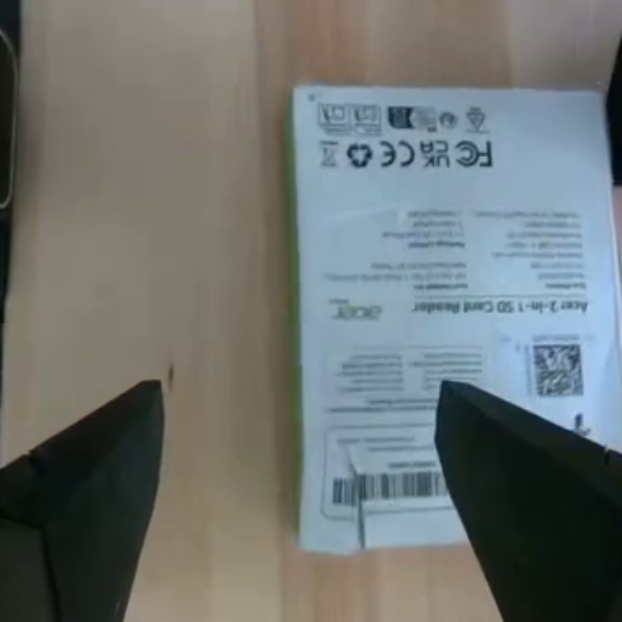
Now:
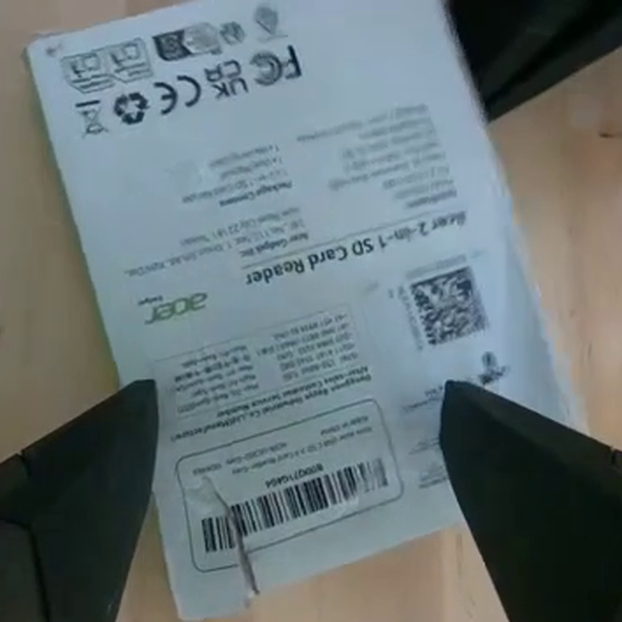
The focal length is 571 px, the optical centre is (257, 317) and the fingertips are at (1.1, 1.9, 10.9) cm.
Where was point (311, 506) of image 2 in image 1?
[419, 492]
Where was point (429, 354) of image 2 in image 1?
[535, 402]
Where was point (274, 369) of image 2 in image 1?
[418, 380]
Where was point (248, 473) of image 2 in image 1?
[378, 453]
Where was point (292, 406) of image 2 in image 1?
[425, 411]
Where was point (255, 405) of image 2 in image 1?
[397, 402]
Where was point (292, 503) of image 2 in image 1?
[405, 485]
